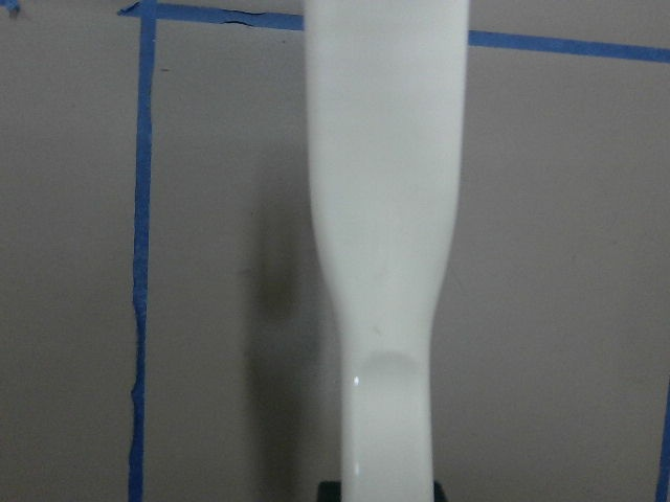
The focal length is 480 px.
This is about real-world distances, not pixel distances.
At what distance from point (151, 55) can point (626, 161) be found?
345 millimetres

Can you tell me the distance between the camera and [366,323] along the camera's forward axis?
0.438 ft

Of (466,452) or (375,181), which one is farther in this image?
(466,452)

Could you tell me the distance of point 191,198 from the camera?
329mm

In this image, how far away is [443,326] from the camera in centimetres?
35.5

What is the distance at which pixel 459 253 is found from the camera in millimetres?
352

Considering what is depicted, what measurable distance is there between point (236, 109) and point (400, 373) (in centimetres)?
24.7

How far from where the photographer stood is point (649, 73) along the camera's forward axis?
13.90 inches

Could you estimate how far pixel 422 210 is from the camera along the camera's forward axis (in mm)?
131

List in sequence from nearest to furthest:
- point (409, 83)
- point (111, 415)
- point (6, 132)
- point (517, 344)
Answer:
point (409, 83), point (6, 132), point (111, 415), point (517, 344)

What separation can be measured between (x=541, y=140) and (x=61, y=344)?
366 millimetres

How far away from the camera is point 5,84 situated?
311mm

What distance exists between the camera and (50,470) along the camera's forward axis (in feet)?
1.100

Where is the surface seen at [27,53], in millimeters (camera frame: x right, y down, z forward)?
(-199, -127, 311)

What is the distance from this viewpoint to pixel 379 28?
0.126 meters

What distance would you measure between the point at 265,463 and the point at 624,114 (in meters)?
0.366

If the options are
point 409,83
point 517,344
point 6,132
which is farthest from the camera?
point 517,344

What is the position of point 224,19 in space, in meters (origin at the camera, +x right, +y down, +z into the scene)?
(-0.074, -0.153, 0.321)

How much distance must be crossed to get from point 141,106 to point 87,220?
0.084 meters

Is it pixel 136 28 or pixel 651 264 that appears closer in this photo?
pixel 136 28

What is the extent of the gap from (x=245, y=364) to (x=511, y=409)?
0.663ft

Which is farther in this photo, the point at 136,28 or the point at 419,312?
the point at 136,28

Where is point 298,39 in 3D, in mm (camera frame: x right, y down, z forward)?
(-25, -142, 327)
